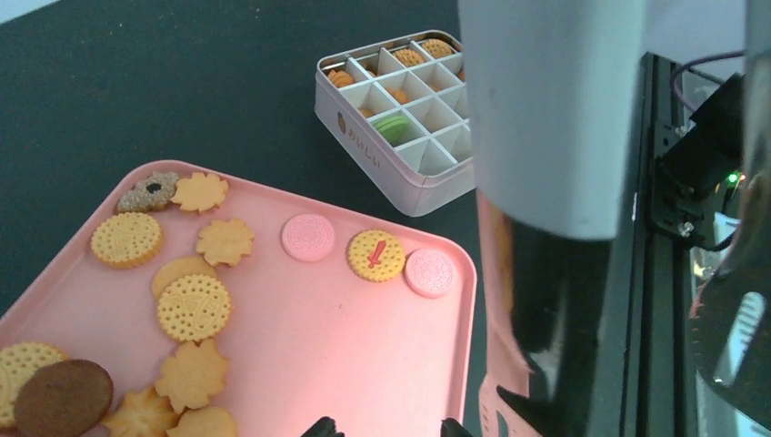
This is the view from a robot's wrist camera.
**Question:** Measuring x from the photo's centre, increasing to the left, is the orange cookie located at (202, 188)'s horizontal error positive or negative?
**Answer:** positive

**Question:** If I'm looking into the lens and want the dark brown cookie located at (65, 396) moved next to the orange cookie located at (202, 188), do I move it to my left or right?
**Answer:** left

**Question:** If the pale pink cookie located at (309, 229) slides right in the image, does the sideways gap between it and the dark brown cookie located at (65, 396) get smaller?
**Answer:** no

**Question:** If the orange cookie located at (202, 188) and the dark brown cookie located at (65, 396) swapped places, would the orange cookie located at (202, 188) end up farther from the camera than it is now?
**Answer:** no

**Question:** A shout from the camera bounces off each object. Which of the pale pink cookie located at (309, 229) or the dark brown cookie located at (65, 396) sends its echo back slower?
**Answer:** the pale pink cookie

